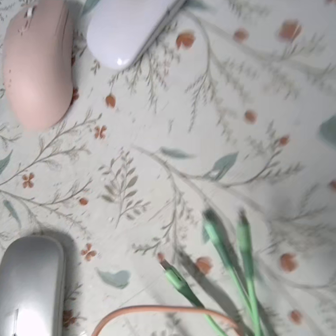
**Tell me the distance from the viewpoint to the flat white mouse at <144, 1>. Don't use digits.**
twenty-four centimetres

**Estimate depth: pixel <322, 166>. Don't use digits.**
twenty-one centimetres

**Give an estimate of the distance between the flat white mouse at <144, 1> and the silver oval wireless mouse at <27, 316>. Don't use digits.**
twenty-four centimetres

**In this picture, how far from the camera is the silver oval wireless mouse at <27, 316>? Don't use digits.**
nineteen centimetres

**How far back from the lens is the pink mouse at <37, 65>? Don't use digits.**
twenty-four centimetres

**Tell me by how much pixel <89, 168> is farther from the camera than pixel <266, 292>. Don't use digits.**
five centimetres

